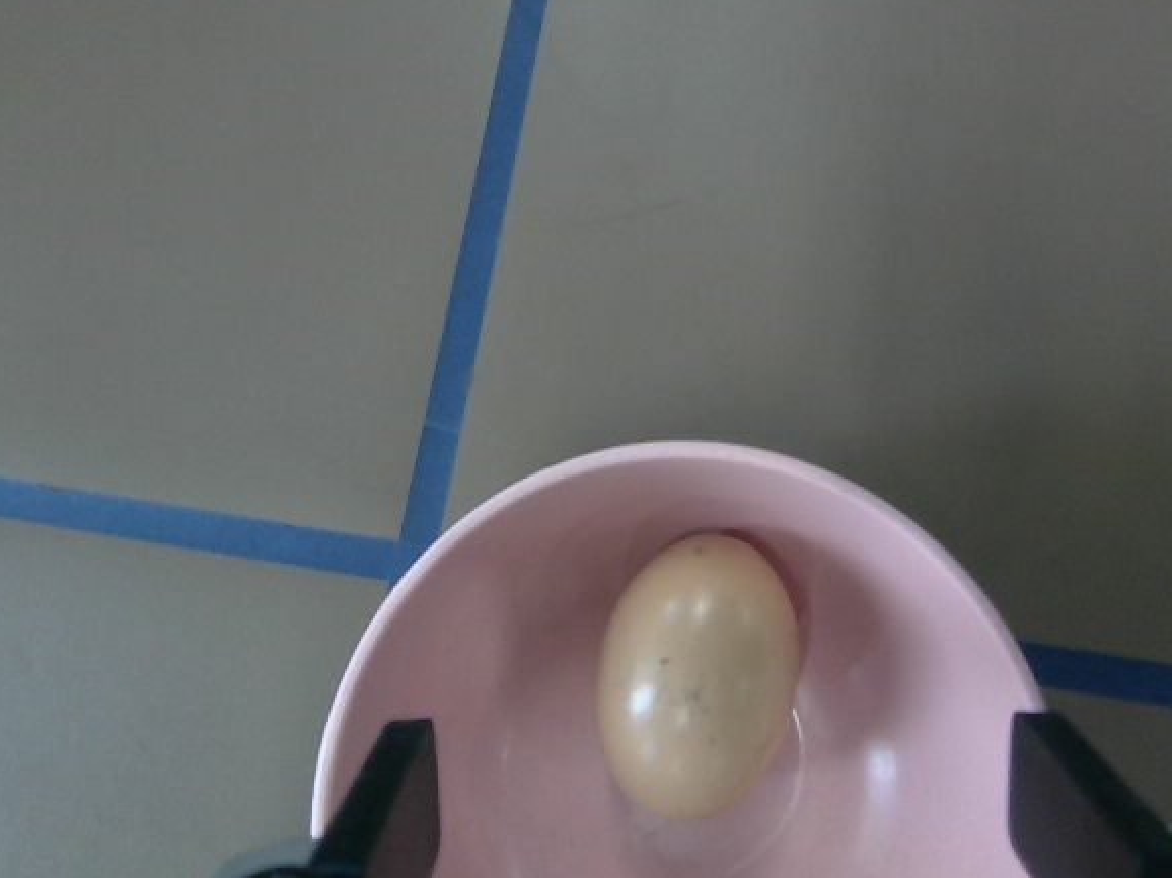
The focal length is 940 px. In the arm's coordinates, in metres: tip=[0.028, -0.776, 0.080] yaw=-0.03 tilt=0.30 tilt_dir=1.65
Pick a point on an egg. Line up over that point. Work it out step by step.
Egg: pixel (698, 672)
Going straight down, the gripper lands at: (709, 712)
Gap right in the image: about -0.002 m
Gap up in the image: about 0.008 m
Image right, in the arm's axes = (cos(yaw), sin(yaw)) = (cos(-0.03), sin(-0.03)) = (1.000, -0.030)
Image up, in the arm's axes = (-sin(yaw), cos(yaw)) = (0.030, 1.000)
Move = gap right * image right + gap up * image up = -0.002 * (1.000, -0.030) + 0.008 * (0.030, 1.000) = (-0.002, 0.008) m
New position = tip + move = (0.028, -0.776) + (-0.002, 0.008) = (0.026, -0.768) m
Distance to move = sqrt((-0.002)^2 + 0.008^2) = 0.008 m
Lined up to begin with (within 0.02 m)? 0.008 < 0.02, so yes
